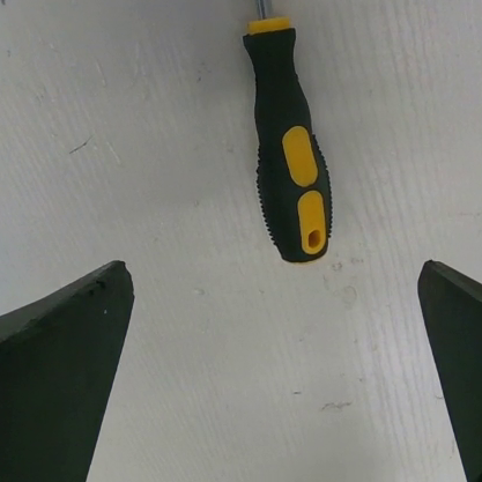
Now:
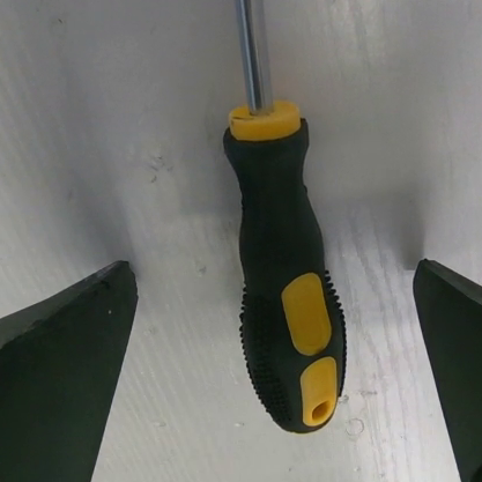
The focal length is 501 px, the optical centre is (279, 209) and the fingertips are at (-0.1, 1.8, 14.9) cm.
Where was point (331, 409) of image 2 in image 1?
[323, 241]
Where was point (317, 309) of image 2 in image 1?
[306, 153]
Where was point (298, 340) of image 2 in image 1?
[295, 175]
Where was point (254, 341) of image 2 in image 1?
[266, 182]
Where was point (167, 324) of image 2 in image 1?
[208, 196]
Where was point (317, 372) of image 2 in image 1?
[309, 202]
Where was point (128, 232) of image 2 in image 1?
[182, 120]
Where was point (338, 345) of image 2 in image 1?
[323, 184]
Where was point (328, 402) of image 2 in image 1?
[320, 232]
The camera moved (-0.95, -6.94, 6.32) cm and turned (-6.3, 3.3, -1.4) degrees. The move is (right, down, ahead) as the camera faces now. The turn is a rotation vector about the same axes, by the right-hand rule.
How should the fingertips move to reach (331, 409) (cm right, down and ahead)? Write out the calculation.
In image 1: (323, 241)
Lens distortion: small
Corrected for the turn = (323, 241) rotated by (6.3, -3.3, 1.4) degrees = (294, 187)
Disparity in y = 187 - 409 = -222 px
Pixels from centre = 187 - 209 = -22 px
Depth = (focal length * move down - pixels from centre * move ahead) / disparity = (501 * (-6.94) - (-22) * 6.32) / (-222) = (-3476.94 - (-139.04)) / (-222) = -3337.9 / (-222) = 15.0 cm
Right of the camera = (x - centre x) * depth / focal length = (331 - 279) * 15.0 / 501 = 1.6 cm
Down from the camera = (y - centre y) * depth / focal length = (409 - 209) * 15.0 / 501 = 6.0 cm
Offset = (right, down, depth) - fingertips = (1.6, 6.0, 15.0) - (-0.1, 1.8, 14.9) = (1.7, 4.2, 0.1) cm
Between the fingers? no
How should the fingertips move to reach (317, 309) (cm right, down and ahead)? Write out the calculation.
In image 1: (306, 153)
Lens distortion: small
Corrected for the turn = (306, 153) rotated by (6.3, -3.3, 1.4) degrees = (279, 97)
Disparity in y = 97 - 309 = -212 px
Pixels from centre = 97 - 209 = -112 px
Depth = (focal length * move down - pixels from centre * move ahead) / disparity = (501 * (-6.94) - (-112) * 6.32) / (-212) = (-3476.94 - (-707.84)) / (-212) = -2769.1 / (-212) = 13.1 cm
Right of the camera = (x - centre x) * depth / focal length = (317 - 279) * 13.1 / 501 = 1.0 cm
Down from the camera = (y - centre y) * depth / focal length = (309 - 209) * 13.1 / 501 = 2.6 cm
Offset = (right, down, depth) - fingertips = (1.0, 2.6, 13.1) - (-0.1, 1.8, 14.9) = (1.1, 0.8, -1.8) cm
Between the fingers? yes
